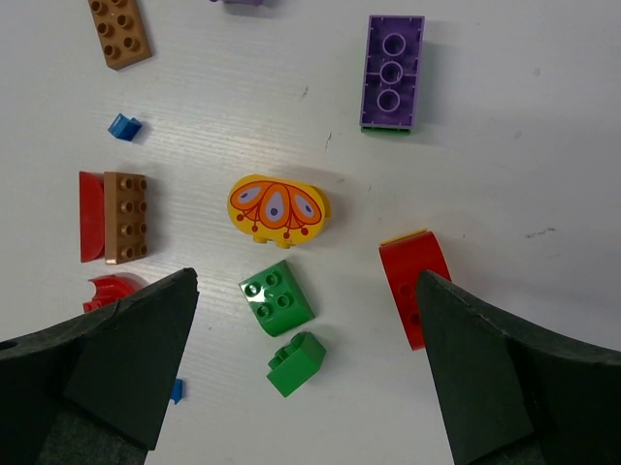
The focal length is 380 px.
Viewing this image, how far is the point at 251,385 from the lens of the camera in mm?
284

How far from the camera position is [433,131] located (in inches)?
9.80

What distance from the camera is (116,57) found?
270 mm

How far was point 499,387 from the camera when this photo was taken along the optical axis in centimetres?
7.9

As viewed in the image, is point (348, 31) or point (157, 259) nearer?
point (348, 31)

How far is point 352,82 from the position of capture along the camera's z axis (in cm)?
25.5

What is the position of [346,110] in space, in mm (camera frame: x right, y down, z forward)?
(19, -81, 257)

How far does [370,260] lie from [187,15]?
21.6 centimetres

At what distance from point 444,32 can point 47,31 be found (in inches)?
11.48

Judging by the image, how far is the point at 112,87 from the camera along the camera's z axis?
0.28 meters

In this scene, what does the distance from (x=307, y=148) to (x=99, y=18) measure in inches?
6.96

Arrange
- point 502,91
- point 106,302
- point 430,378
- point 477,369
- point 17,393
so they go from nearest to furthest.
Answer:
point 17,393 → point 477,369 → point 502,91 → point 430,378 → point 106,302

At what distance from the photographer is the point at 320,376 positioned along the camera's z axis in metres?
0.28

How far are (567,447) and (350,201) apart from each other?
0.21 m

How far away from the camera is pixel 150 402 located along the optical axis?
11.1 cm

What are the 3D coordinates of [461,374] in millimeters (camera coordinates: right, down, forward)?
(38, 38, 100)

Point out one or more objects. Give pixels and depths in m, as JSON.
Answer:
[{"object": "red block", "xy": [90, 217], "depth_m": 0.259}]

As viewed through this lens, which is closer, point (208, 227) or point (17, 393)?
point (17, 393)
